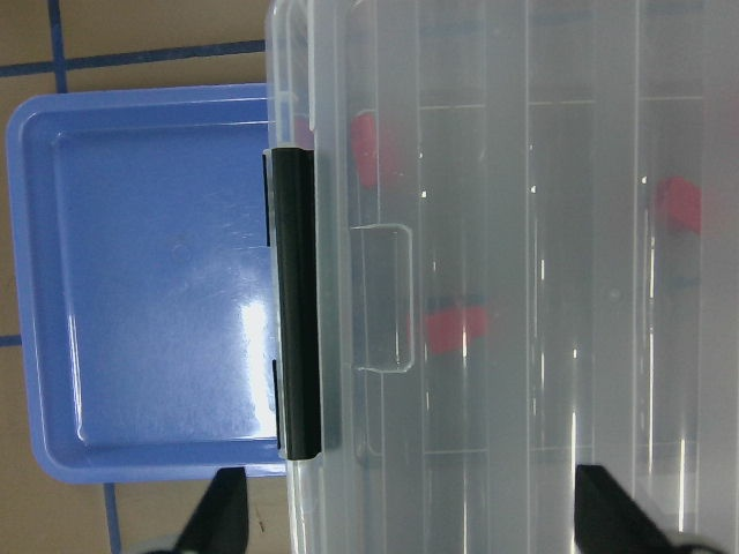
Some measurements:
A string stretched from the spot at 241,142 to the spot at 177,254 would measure 4.5 inches.
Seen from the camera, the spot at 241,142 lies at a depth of 18.4 inches.
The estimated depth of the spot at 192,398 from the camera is 18.9 inches.
